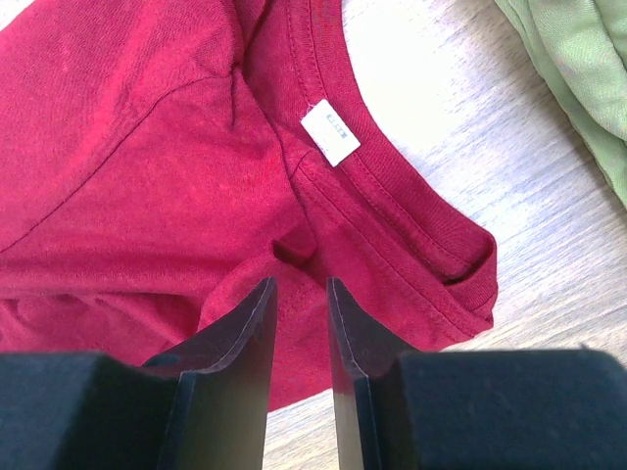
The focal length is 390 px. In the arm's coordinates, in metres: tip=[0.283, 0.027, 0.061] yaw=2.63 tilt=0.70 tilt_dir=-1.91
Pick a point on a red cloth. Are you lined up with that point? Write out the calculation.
Red cloth: pixel (167, 183)
Spot straight below the gripper: (314, 264)
Error right in the image ≈ -0.070 m
Error up in the image ≈ 0.039 m
Image right, in the arm's axes = (cos(yaw), sin(yaw)) = (cos(2.63), sin(2.63)) = (-0.872, 0.490)
Image up, in the arm's axes = (-sin(yaw), cos(yaw)) = (-0.490, -0.872)
Move = error right × image right + error up × image up = -0.070 × (-0.872, 0.490) + 0.039 × (-0.490, -0.872) = (0.042, -0.068) m
New position = tip + move = (0.283, 0.027) + (0.042, -0.068) = (0.325, -0.041) m
Length of the move = √(0.042² + (-0.068)²) = 0.080 m
Lined up (within 0.02 m)? 0.080 ≥ 0.02, so no
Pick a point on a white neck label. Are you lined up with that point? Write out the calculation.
White neck label: pixel (327, 129)
Spot straight below the gripper: (314, 264)
Error right in the image ≈ 0.006 m
Error up in the image ≈ 0.062 m
Image right, in the arm's axes = (cos(yaw), sin(yaw)) = (cos(2.63), sin(2.63)) = (-0.872, 0.490)
Image up, in the arm's axes = (-sin(yaw), cos(yaw)) = (-0.490, -0.872)
Move = error right × image right + error up × image up = 0.006 × (-0.872, 0.490) + 0.062 × (-0.490, -0.872) = (-0.036, -0.051) m
New position = tip + move = (0.283, 0.027) + (-0.036, -0.051) = (0.247, -0.024) m
Length of the move = √((-0.036)² + (-0.051)²) = 0.062 m
Lined up (within 0.02 m)? 0.062 ≥ 0.02, so no
